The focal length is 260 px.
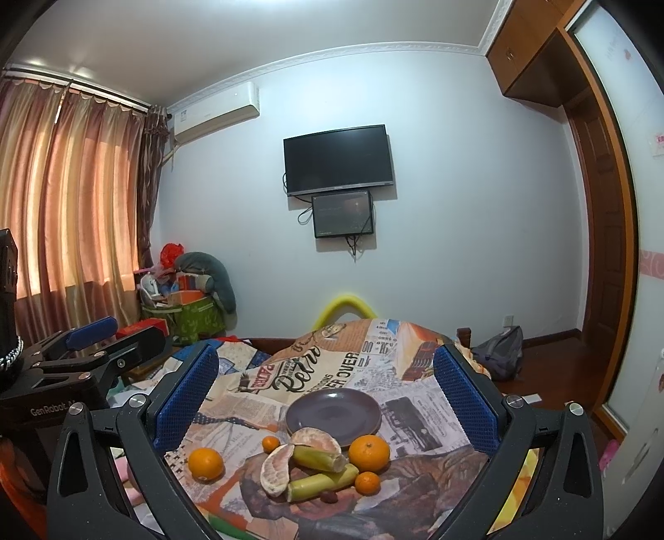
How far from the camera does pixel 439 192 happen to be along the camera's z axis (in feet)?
5.186

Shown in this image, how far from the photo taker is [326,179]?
165.0 cm

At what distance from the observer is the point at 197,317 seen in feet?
5.526

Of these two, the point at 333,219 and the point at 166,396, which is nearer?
the point at 166,396

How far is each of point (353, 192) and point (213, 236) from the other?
1182 mm

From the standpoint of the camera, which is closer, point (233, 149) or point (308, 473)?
point (308, 473)

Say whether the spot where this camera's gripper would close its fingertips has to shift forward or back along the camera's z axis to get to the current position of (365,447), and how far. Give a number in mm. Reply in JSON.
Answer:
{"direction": "forward", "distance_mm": 204}

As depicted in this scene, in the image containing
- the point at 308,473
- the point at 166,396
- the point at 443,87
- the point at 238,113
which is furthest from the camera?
the point at 238,113

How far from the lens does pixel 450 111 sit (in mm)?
1455

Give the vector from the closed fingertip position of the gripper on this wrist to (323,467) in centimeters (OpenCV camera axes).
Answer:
(-0.2, 24.1, 16.8)

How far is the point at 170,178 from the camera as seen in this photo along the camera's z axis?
79.05 inches

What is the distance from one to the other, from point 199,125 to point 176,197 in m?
0.690

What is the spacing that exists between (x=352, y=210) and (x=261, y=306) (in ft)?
3.280

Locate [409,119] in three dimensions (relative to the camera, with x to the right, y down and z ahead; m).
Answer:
(0.615, -1.123, 1.537)

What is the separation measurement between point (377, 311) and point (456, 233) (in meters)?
0.792

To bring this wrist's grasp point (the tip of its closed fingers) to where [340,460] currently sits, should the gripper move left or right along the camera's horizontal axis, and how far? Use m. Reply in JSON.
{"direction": "right", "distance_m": 0.023}

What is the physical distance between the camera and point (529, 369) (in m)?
1.301

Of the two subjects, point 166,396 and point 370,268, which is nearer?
point 166,396

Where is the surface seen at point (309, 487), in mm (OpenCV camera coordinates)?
(-21, 301, 274)

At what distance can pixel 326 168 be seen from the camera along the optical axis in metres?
1.639

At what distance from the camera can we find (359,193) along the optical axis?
1621mm

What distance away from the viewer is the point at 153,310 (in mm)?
1628

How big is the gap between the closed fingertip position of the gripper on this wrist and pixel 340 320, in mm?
1734

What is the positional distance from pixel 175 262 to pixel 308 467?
2035 mm

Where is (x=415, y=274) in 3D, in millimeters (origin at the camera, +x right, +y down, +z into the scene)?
(631, -8, 1699)

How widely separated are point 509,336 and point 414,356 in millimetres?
1148

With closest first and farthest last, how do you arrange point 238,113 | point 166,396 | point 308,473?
point 166,396, point 308,473, point 238,113
